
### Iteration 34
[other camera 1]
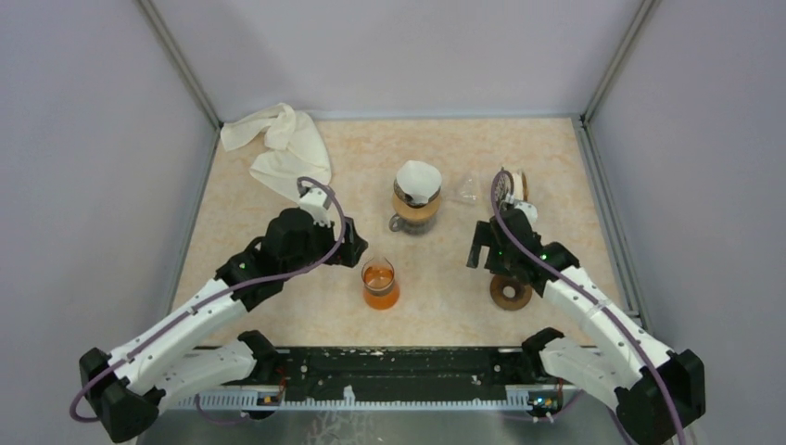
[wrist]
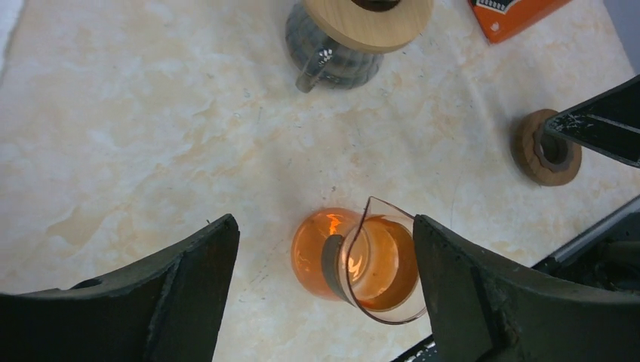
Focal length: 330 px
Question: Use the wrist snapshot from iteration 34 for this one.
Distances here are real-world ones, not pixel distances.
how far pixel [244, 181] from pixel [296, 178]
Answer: Pixel [244, 181] and pixel [296, 178] are 0.052 m apart.


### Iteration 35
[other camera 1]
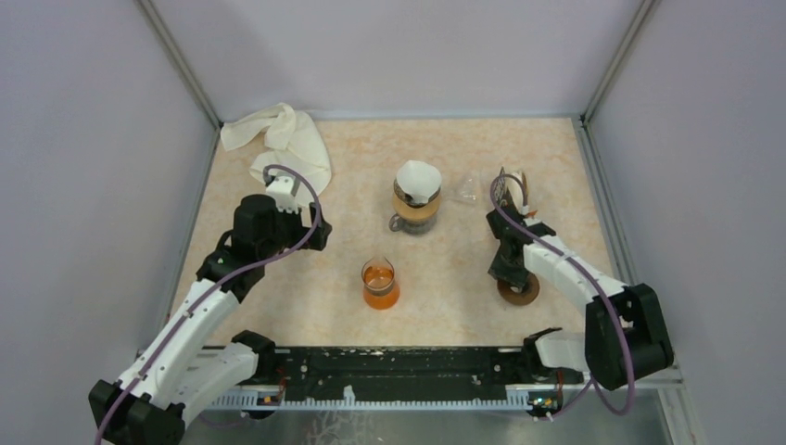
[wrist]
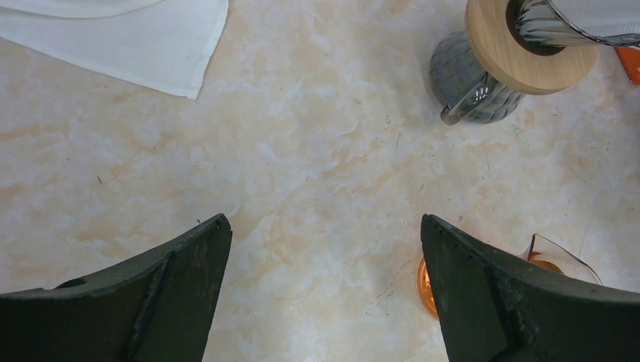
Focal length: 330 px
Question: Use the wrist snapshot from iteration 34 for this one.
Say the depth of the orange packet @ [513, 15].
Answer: The z-distance from the camera to the orange packet @ [513, 15] is 0.394 m.

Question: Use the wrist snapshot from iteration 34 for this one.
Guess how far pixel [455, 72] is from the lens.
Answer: Along the camera's viewing axis, pixel [455, 72] is 0.412 m out.

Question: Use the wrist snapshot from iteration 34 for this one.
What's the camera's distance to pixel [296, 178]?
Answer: The camera depth at pixel [296, 178] is 0.331 m.

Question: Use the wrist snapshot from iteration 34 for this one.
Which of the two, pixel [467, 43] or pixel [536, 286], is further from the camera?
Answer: Out of pixel [467, 43] and pixel [536, 286], the one further from the camera is pixel [467, 43].

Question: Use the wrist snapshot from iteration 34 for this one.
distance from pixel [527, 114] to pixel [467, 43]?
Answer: Pixel [527, 114] and pixel [467, 43] are 0.127 m apart.

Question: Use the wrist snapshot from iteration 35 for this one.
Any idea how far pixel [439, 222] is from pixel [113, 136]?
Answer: Measured in 3D, the distance from pixel [439, 222] to pixel [113, 136] is 0.311 m.

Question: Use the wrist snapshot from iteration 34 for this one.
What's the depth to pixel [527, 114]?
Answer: Measured from the camera, pixel [527, 114] is 0.440 m away.

